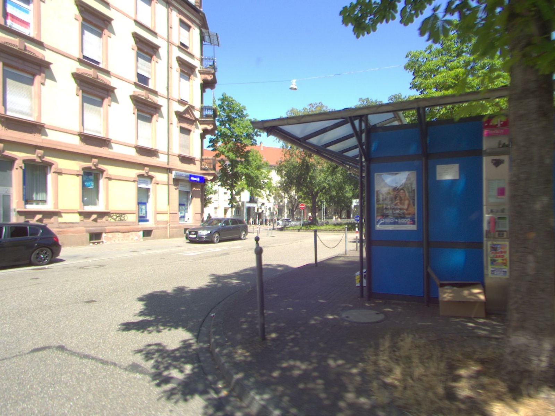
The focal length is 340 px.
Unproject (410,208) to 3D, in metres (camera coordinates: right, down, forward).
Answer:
(2.04, 0.00, 5.16)

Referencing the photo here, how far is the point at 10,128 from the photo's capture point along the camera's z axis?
49.0 feet

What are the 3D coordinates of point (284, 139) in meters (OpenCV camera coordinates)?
(0.12, -1.08, 5.60)

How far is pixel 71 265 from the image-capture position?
1134 centimetres

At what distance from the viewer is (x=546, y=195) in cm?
231

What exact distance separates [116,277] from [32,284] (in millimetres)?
1626

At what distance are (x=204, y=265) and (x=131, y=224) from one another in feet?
37.7

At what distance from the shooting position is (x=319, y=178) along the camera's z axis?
3310cm

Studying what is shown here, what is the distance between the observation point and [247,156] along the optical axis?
96.6 ft

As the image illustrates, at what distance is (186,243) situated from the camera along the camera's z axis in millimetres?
19336

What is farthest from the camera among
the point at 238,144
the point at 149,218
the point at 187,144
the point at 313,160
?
the point at 313,160

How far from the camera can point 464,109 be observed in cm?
280

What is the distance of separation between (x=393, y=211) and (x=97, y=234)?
684 inches

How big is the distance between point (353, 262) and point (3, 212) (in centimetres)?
1467

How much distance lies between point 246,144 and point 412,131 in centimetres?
2312

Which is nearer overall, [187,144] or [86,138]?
[86,138]

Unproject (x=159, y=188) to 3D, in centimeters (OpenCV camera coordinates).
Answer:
(-756, -119, 2213)

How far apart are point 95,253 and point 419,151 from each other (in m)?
13.6

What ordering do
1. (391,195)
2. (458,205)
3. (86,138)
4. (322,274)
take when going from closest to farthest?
(458,205) → (391,195) → (322,274) → (86,138)

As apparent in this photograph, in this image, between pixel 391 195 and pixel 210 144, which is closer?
pixel 391 195

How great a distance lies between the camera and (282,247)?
53.9 feet

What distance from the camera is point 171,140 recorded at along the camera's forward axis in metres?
23.0
